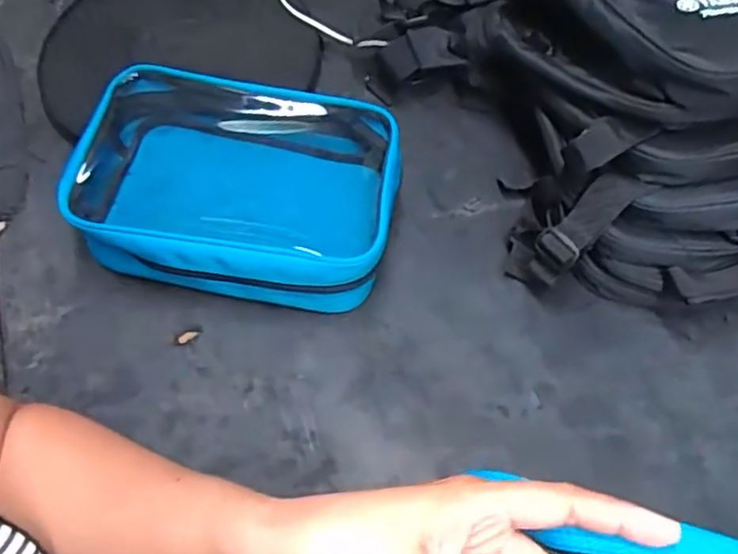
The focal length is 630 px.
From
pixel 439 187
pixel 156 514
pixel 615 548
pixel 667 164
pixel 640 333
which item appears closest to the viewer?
pixel 615 548

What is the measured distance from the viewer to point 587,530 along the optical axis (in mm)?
253

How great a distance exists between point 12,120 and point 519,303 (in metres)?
0.515

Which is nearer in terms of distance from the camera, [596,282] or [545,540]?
[545,540]

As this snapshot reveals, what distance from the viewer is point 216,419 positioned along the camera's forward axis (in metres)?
0.466

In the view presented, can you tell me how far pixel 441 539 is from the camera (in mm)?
243

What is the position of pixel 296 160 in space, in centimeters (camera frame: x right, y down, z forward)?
(-6.6, -10.6, 57.2)

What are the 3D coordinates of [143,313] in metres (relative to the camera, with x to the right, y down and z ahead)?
(-0.181, 0.030, 0.509)

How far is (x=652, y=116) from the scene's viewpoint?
1.499ft

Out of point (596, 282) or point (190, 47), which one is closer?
point (596, 282)

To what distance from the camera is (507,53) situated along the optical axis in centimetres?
53.5

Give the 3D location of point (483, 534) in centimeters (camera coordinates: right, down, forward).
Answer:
(4.5, 10.2, 25.0)

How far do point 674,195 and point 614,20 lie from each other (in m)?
0.133

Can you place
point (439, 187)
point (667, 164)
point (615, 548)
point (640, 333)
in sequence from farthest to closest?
point (439, 187) > point (640, 333) > point (667, 164) > point (615, 548)

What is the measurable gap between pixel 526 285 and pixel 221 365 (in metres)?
0.255

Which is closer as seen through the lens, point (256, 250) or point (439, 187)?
point (256, 250)

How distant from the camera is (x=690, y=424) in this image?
46.5 centimetres

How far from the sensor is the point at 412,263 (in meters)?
0.542

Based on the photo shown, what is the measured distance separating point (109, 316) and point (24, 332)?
0.065 meters

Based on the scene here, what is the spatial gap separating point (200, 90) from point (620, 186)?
13.87 inches

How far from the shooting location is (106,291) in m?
0.519

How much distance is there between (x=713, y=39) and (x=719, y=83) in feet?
0.122

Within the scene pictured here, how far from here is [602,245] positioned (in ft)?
1.580
